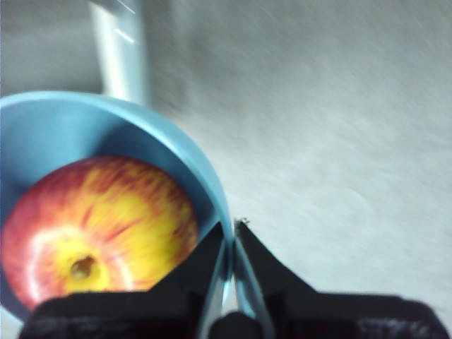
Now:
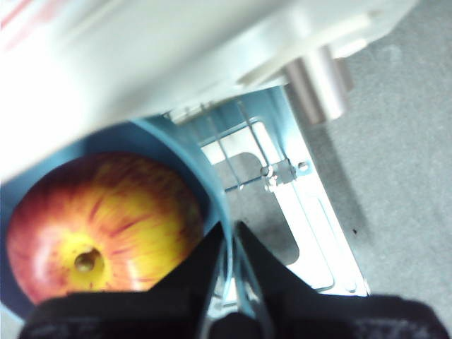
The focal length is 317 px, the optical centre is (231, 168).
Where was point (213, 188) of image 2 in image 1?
moved
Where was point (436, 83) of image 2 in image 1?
out of view
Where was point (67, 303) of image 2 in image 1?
on the gripper
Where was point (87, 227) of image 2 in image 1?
moved
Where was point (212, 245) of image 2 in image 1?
on the gripper
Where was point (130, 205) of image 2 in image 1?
moved
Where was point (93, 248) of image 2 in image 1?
moved
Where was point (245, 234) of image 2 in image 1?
on the gripper
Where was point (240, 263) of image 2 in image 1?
on the gripper
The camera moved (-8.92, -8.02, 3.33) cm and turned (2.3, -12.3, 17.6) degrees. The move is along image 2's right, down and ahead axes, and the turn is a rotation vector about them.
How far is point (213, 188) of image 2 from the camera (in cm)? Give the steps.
Match in image 1: it moved, so can't triangulate
Depth ≈ 11.3 cm
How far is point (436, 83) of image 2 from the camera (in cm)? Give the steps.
Match in image 1: out of view, so can't triangulate
Depth ≈ 20.6 cm
